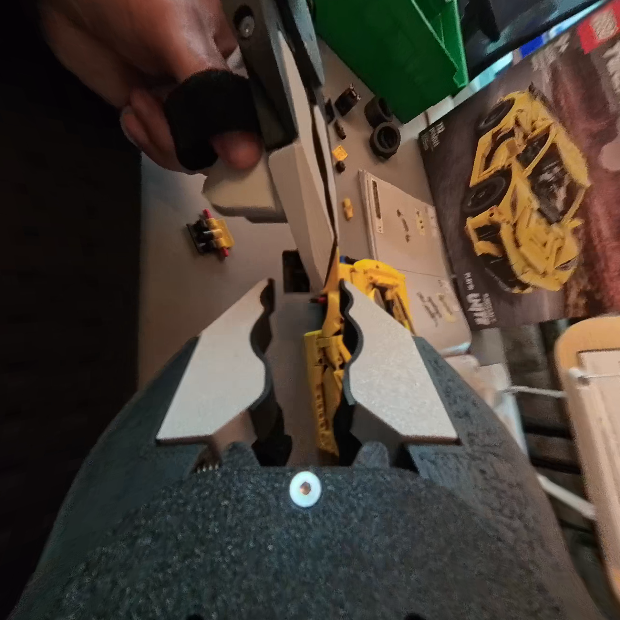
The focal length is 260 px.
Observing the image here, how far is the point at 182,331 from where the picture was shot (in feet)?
0.605

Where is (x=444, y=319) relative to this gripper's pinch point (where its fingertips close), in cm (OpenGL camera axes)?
(20.0, -2.9, -23.3)

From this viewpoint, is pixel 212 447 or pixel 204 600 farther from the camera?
pixel 212 447

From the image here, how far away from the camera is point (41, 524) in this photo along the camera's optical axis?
0.375 feet

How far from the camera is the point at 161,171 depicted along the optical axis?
198 mm

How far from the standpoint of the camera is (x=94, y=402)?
13.4 cm

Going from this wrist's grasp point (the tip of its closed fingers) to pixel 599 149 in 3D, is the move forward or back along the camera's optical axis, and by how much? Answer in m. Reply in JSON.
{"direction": "forward", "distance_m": 0.180}

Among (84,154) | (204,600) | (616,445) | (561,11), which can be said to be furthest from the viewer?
(561,11)

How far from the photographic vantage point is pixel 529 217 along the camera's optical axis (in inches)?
15.22

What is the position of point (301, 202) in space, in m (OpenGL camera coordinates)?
(-0.004, 0.047, -0.113)

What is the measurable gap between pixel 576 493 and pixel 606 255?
3368mm

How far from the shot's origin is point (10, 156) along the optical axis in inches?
5.10

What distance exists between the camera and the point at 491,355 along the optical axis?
50.5 centimetres

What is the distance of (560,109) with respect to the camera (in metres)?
0.354

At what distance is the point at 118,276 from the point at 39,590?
14.7 centimetres

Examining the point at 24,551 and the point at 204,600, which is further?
the point at 24,551

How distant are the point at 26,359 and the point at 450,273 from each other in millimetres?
533

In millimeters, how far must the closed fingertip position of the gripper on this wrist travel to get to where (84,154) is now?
152

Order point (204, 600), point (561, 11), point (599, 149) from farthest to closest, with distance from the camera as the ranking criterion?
1. point (561, 11)
2. point (599, 149)
3. point (204, 600)

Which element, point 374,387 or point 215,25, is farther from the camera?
point 215,25

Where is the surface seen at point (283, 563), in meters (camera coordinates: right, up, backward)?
(-0.004, -0.040, -0.041)

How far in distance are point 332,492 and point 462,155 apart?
55.5 cm

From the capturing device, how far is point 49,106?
0.145 metres

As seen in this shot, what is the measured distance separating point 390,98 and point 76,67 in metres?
0.454

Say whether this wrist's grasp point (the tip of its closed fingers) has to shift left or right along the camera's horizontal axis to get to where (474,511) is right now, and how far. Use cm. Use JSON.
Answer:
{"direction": "right", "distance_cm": 3.0}

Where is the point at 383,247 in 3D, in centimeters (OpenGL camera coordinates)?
(9.9, 8.4, -35.0)

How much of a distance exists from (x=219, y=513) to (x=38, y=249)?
16.1 centimetres
